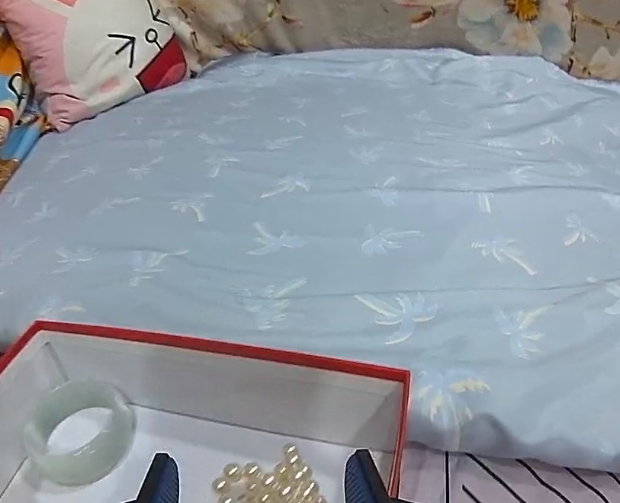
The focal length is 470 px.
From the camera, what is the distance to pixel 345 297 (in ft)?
0.988

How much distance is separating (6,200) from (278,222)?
0.363 meters

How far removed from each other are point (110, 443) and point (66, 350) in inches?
2.74

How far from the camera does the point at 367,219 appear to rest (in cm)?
38.2

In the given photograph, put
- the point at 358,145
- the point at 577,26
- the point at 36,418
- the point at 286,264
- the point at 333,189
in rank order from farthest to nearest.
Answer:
the point at 577,26 > the point at 358,145 > the point at 333,189 > the point at 286,264 > the point at 36,418

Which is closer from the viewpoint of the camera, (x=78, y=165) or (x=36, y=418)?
(x=36, y=418)

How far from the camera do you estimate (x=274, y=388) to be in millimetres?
234

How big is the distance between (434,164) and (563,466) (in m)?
0.333

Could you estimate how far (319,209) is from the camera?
40.0cm

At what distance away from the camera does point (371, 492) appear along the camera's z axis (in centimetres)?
9.2

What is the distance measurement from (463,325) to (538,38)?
0.779 m

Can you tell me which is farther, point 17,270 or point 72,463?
point 17,270

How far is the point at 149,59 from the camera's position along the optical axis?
83.0 cm

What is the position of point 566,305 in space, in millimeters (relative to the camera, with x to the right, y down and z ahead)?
(174, 28, 285)

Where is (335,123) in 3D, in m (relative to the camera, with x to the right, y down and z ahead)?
(0.035, -0.167, 0.599)

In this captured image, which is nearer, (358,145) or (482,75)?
(358,145)

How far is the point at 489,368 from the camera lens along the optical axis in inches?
9.43

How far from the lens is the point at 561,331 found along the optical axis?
26.4cm

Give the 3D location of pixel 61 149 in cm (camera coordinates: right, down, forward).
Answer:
(-35.8, -16.7, 62.3)

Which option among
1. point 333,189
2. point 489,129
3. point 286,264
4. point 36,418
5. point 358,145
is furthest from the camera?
point 489,129

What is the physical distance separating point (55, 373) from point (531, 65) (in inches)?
35.38

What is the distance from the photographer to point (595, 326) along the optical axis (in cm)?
26.8

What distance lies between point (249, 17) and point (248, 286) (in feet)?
2.586
